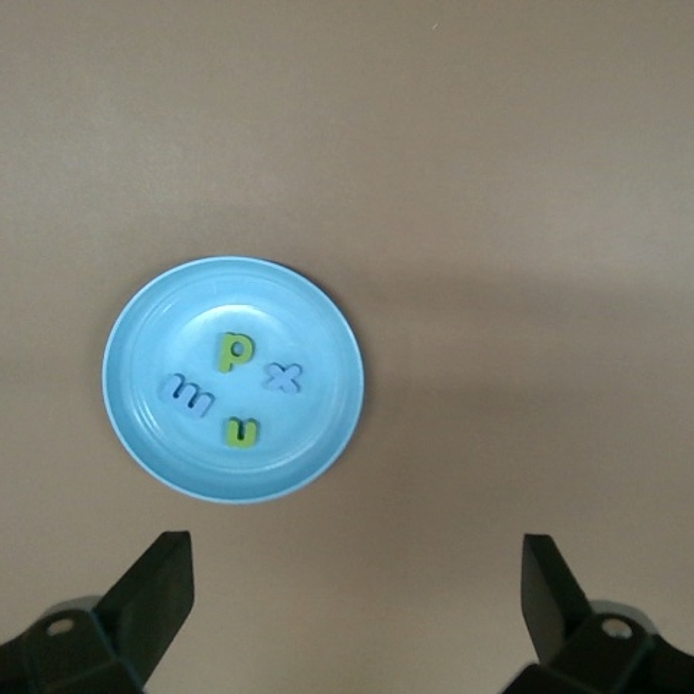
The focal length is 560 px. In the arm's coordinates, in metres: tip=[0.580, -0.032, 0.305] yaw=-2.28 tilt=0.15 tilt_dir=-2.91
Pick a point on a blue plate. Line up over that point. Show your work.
Blue plate: pixel (234, 379)
Spot straight below the gripper: (333, 364)
Error right in the image ≈ -0.080 m
Error up in the image ≈ -0.009 m
Image right, in the arm's axes = (cos(yaw), sin(yaw)) = (cos(-2.28), sin(-2.28)) = (-0.651, -0.759)
Image up, in the arm's axes = (-sin(yaw), cos(yaw)) = (0.759, -0.651)
Move = error right × image right + error up × image up = -0.080 × (-0.651, -0.759) + (-0.009) × (0.759, -0.651) = (0.045, 0.067) m
Goal = tip + move = (0.580, -0.032) + (0.045, 0.067) = (0.625, 0.035) m
Length of the move = √(0.045² + 0.067²) = 0.081 m
Lined up before moving (within 0.02 m)? 0.081 ≥ 0.02, so no
